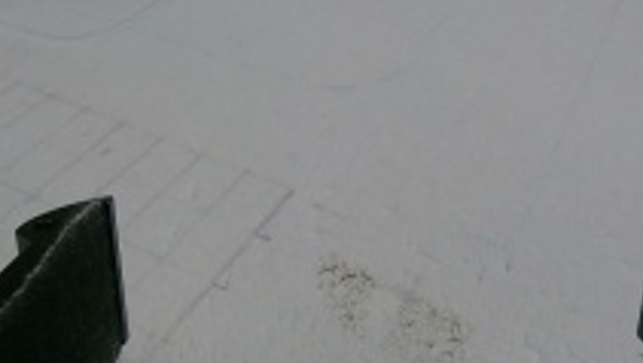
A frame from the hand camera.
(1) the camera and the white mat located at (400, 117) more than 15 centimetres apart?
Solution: yep
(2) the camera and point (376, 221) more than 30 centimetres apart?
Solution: nope
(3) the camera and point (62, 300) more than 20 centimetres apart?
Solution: nope
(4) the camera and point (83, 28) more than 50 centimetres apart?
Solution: nope
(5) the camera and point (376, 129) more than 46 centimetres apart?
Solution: nope
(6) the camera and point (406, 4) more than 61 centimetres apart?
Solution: nope
